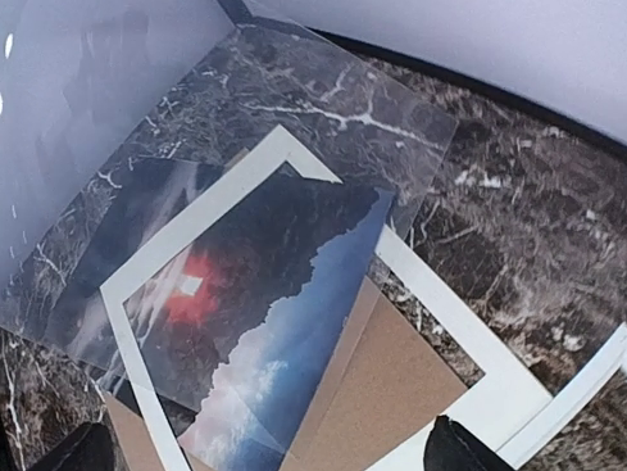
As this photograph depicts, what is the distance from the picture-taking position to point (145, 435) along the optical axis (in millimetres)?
385

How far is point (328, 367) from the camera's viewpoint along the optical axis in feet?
1.17

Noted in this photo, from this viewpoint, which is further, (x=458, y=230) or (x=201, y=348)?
(x=201, y=348)

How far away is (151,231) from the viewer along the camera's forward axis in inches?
20.36

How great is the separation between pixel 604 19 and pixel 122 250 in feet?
1.88

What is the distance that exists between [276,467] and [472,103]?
0.39 m

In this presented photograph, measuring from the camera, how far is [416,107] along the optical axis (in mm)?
450

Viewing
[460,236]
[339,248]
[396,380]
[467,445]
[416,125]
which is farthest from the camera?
[416,125]

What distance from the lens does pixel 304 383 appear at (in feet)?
1.17

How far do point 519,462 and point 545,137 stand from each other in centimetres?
28.3

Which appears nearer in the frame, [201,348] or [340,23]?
[201,348]

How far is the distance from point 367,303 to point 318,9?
1.347ft

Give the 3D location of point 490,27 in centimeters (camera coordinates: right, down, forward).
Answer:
(17.6, -19.8, 37.3)

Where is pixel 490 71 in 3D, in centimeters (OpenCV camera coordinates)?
(19.1, -17.1, 42.0)

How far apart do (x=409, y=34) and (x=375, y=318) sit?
324 millimetres

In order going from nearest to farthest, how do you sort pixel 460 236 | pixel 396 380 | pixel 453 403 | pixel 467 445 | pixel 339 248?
pixel 467 445 → pixel 453 403 → pixel 396 380 → pixel 460 236 → pixel 339 248

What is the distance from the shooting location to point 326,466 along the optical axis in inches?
12.42

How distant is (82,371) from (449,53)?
0.56 metres

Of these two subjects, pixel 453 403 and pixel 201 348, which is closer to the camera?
pixel 453 403

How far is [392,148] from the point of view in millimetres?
437

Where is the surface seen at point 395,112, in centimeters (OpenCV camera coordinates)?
(9.0, -13.2, 45.8)

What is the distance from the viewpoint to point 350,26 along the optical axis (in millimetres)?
533

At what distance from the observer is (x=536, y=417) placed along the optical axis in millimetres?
272
